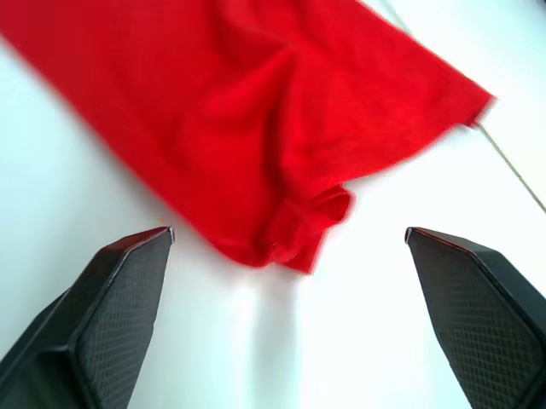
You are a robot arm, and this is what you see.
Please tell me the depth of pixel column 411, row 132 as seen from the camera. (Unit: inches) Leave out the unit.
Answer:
8.5
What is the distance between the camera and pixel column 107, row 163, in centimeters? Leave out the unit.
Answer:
14.8
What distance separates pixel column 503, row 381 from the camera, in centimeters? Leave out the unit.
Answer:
6.1
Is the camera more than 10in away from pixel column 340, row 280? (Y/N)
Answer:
N
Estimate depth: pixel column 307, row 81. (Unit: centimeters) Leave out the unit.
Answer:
20.5
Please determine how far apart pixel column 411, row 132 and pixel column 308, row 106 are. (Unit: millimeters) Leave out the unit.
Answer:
73
